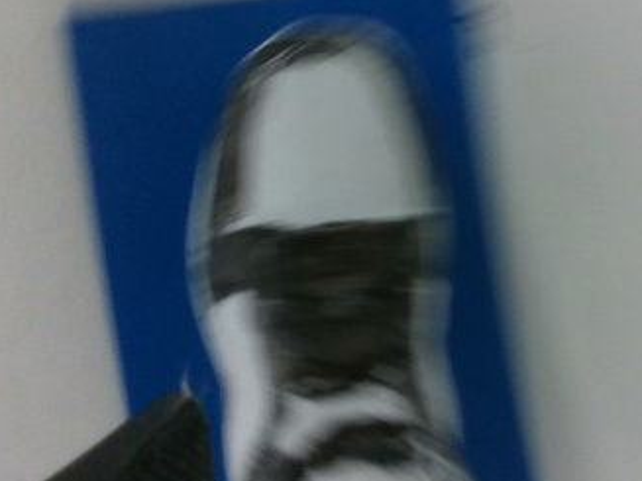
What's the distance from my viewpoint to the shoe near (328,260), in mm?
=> 173mm
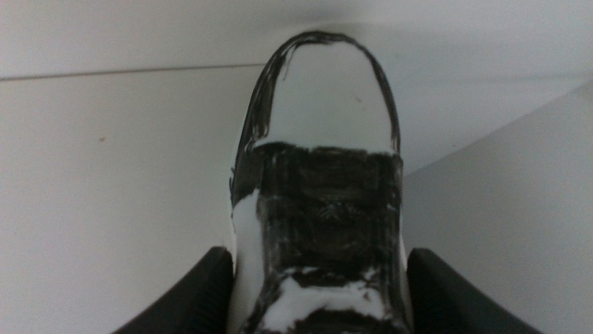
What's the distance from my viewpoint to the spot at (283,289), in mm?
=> 82mm
